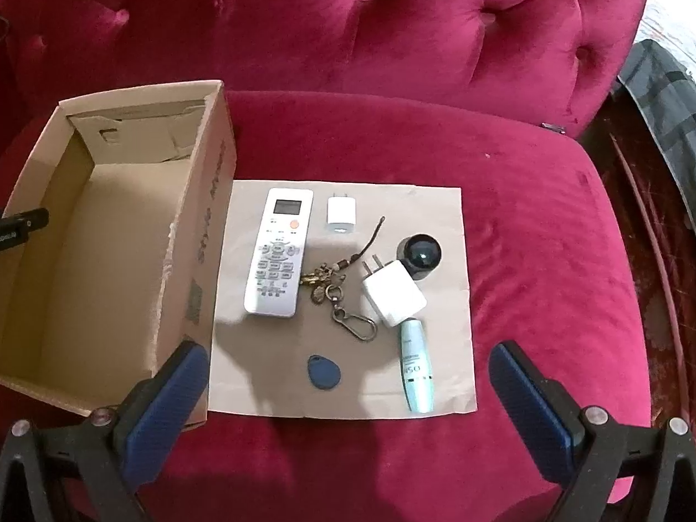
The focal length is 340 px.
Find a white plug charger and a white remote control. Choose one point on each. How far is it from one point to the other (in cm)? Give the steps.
White plug charger: pixel (394, 292), depth: about 30.6 cm
White remote control: pixel (280, 267), depth: about 30.6 cm
Gap in the image plane: about 10.5 cm
Depth gap = 30.6 - 30.6 = 0.0 cm
Total distance = sqrt(gap in the image plane^2 + depth gap^2) = sqrt(10.5^2 + 0.0^2) = 10.5 cm
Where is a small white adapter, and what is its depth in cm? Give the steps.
Position in the image: (342, 215)
Edge pixels: (341, 196), (341, 232)
Size in pixels = 232 - 196 = 36 px
Actual size: about 3.6 cm
Distance = focal length * actual size / size in pixels = 340 * 3.6 / 36 = 34.0 cm
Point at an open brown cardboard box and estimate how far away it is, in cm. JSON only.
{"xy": [97, 259], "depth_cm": 30.3}
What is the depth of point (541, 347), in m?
0.325
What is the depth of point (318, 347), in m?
0.300
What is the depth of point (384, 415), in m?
0.278
